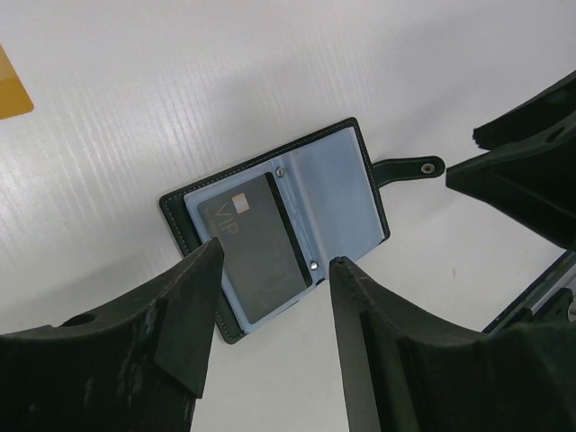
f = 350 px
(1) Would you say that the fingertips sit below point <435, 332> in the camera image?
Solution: No.
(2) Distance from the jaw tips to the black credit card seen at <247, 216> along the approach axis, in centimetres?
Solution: About 6.1 cm.
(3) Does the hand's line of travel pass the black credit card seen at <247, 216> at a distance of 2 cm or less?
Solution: No.
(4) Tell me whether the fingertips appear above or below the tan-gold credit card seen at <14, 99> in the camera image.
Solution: Below.
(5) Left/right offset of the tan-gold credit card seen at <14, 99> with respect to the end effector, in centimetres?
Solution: Left: 12.4 cm.
